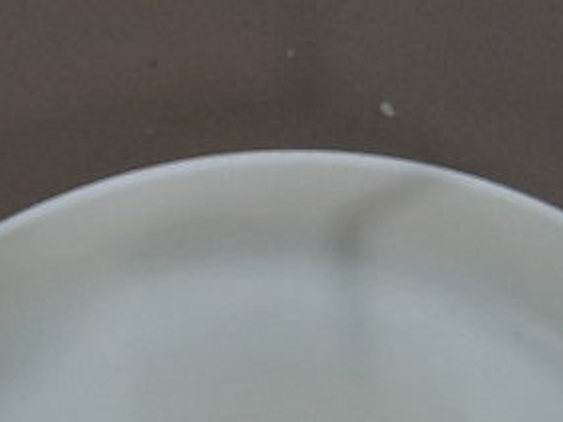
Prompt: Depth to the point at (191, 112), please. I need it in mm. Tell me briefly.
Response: The distance from the camera to the point at (191, 112) is 156 millimeters.

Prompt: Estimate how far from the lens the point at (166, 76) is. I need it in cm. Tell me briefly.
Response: The distance from the camera to the point at (166, 76) is 15.6 centimeters.

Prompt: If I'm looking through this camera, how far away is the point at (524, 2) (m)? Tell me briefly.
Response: Measured from the camera, the point at (524, 2) is 0.163 meters away.

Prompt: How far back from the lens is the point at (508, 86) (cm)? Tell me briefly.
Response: The distance from the camera to the point at (508, 86) is 16.2 centimeters.

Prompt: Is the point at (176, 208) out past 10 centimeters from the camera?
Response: yes

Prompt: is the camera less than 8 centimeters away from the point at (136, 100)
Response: no

